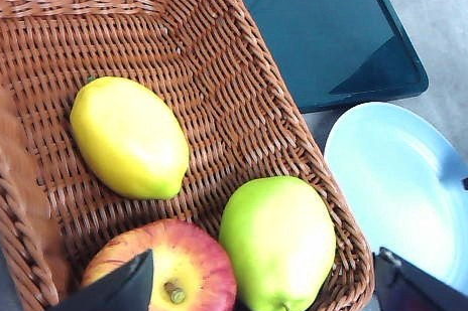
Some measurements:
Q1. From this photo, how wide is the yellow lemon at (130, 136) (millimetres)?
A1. ~80 millimetres

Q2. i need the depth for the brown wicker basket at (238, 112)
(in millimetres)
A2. ~335 millimetres

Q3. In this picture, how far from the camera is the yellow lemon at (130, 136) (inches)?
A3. ~9.9 inches

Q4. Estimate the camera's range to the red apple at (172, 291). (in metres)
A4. ~0.213 metres

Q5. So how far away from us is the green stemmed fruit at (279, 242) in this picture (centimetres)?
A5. ~24.7 centimetres

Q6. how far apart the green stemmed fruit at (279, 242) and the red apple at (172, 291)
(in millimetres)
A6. ~64 millimetres

